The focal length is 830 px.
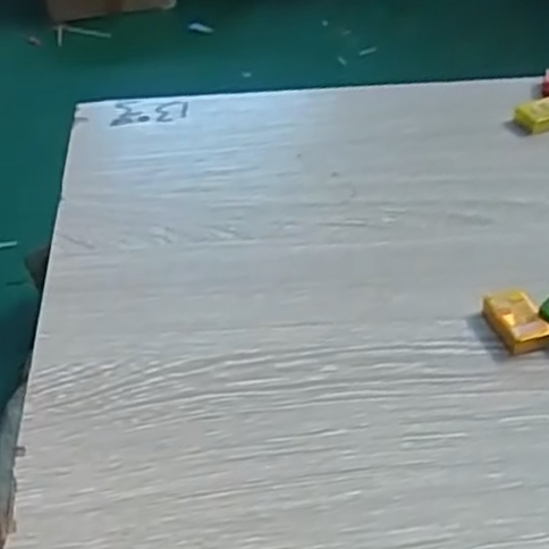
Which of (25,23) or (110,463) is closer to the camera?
(110,463)

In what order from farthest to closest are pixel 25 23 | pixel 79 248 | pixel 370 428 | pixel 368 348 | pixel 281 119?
1. pixel 25 23
2. pixel 281 119
3. pixel 79 248
4. pixel 368 348
5. pixel 370 428

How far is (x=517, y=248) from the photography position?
0.364m

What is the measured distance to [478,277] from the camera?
0.351 metres

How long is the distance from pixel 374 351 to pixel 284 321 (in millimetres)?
39

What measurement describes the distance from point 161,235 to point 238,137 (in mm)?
90

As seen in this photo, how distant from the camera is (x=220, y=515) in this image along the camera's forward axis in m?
0.268

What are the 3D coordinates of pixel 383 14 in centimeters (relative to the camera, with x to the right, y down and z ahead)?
(28.9, -68.7, 218.6)

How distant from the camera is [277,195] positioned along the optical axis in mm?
401

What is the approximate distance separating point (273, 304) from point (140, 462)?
3.55 inches

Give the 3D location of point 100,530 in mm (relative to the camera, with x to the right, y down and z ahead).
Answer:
(-55, 81, 264)

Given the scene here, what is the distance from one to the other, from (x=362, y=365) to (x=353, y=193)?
0.110 meters

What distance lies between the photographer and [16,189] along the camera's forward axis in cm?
160.1

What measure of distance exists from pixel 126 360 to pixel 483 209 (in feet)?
0.587

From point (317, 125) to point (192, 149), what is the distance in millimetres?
68

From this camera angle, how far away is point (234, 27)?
2.177 metres

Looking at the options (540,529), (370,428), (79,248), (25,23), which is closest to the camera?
(540,529)

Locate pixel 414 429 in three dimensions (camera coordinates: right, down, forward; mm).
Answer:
(49, 54, 292)

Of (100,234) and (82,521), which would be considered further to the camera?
(100,234)

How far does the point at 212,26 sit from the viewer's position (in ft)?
7.194

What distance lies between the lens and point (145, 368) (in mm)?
317

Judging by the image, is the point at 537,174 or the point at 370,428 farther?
the point at 537,174

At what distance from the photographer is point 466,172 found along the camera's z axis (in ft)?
1.343
